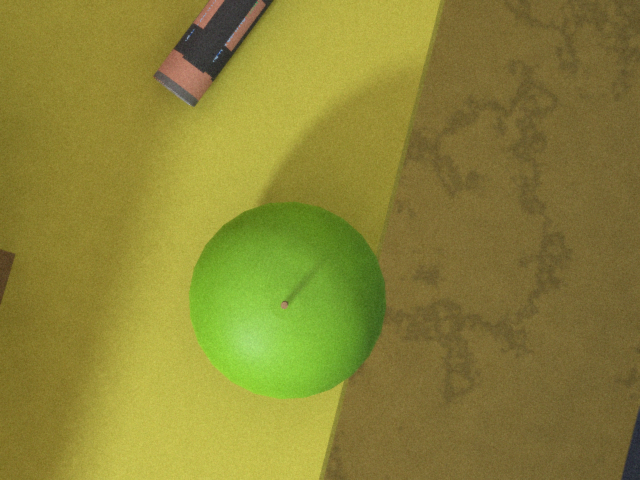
<question>Depth ordering question: the point at (210,374) in front of the point at (230,317) relative to the camera?</question>
<answer>nope</answer>
<question>How far is the point at (209,254) from me, looking through this camera? In meters, please. Reply in plain English.</question>
<answer>0.432 m or so.</answer>
<question>Looking at this photo, what's the depth of the point at (151,354)? In meters, please. Reply in plain English.</question>
<answer>Estimated at 0.484 m.</answer>
